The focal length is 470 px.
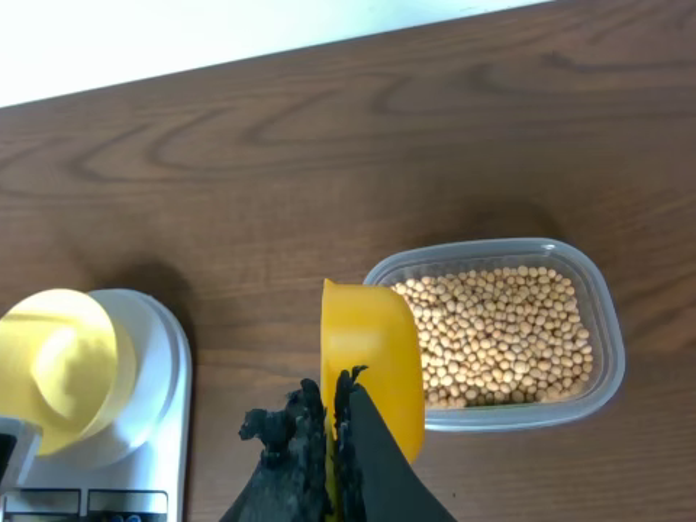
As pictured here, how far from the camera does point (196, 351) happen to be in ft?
1.309

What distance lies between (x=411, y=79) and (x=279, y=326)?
276mm

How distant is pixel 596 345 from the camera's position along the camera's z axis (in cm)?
30.5

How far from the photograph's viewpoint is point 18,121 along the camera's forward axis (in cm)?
52.5

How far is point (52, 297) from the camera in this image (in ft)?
1.131

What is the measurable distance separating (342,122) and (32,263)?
1.128ft

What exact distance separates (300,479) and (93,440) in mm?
352

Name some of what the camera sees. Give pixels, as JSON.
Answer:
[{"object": "yellow scoop", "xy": [371, 355]}]

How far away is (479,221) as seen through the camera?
41.1 centimetres

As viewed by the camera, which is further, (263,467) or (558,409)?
(558,409)

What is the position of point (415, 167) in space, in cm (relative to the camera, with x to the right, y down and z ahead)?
(6.1, -8.6, 43.7)

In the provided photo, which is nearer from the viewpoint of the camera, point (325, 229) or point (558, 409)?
point (558, 409)

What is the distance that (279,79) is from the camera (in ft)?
1.614

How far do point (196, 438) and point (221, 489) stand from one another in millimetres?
44

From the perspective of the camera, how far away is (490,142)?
0.437m

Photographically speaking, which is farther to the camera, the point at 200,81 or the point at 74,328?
the point at 200,81

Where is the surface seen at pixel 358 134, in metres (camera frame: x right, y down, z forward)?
(0.010, -0.123, 0.456)

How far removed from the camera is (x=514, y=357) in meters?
0.315
